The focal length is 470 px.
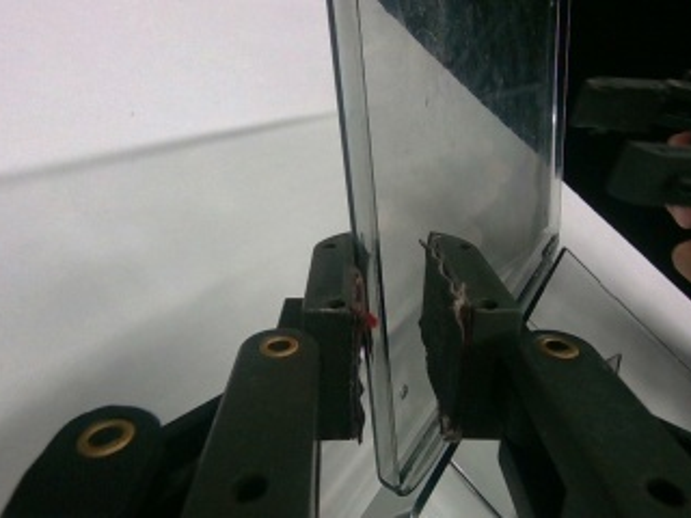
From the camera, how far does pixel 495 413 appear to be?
0.078 meters

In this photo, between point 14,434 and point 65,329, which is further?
point 65,329

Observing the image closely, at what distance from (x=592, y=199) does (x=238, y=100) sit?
38.4 cm

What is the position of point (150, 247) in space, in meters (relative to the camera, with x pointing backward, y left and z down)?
(-0.166, 0.069, -0.004)

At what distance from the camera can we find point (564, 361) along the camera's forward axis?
0.223 feet

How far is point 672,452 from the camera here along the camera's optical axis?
5.2cm

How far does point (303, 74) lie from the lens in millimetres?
307

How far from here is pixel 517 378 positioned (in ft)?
0.224

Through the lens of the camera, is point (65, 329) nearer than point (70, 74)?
Yes

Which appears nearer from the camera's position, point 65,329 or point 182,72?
point 65,329

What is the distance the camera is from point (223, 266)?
17.8cm

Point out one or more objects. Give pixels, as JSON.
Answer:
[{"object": "pane", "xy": [450, 184]}]

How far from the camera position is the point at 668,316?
1.243ft

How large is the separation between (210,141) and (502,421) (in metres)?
0.187

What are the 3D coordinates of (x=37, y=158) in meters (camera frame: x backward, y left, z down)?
(-0.165, 0.108, -0.035)

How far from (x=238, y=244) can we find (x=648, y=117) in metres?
0.208

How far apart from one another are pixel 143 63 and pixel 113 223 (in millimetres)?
106

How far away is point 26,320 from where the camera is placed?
13.1 centimetres
